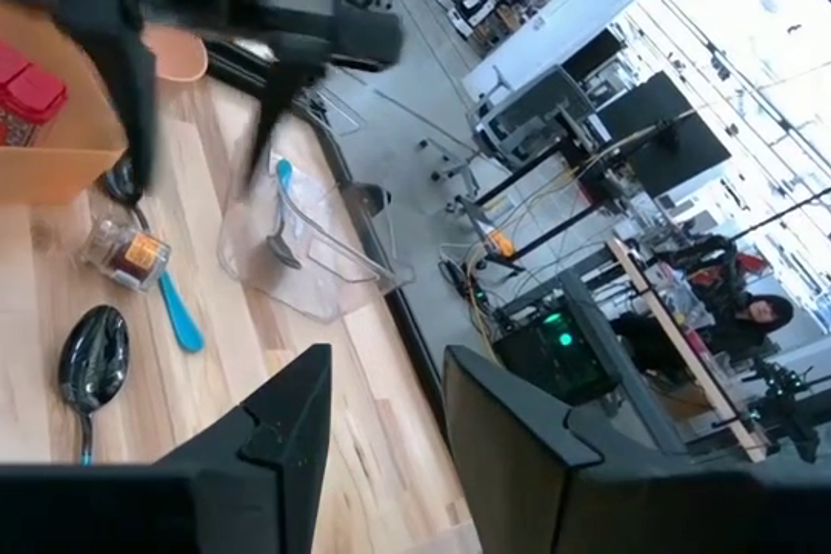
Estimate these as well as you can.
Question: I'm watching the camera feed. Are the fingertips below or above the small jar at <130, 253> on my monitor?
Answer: below

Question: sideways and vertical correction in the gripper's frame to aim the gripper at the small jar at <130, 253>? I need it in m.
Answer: left by 0.165m, down by 0.053m

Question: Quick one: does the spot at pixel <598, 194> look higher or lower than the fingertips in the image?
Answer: higher

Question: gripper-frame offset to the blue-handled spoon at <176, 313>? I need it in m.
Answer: left by 0.142m, down by 0.107m, forward by 0.264m

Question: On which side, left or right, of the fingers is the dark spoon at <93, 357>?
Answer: left

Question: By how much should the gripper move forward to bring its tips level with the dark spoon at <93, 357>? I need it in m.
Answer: 0.175m

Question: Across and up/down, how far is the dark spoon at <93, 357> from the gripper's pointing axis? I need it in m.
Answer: left by 0.164m, down by 0.097m

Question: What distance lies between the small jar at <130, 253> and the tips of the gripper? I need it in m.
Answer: 0.305m

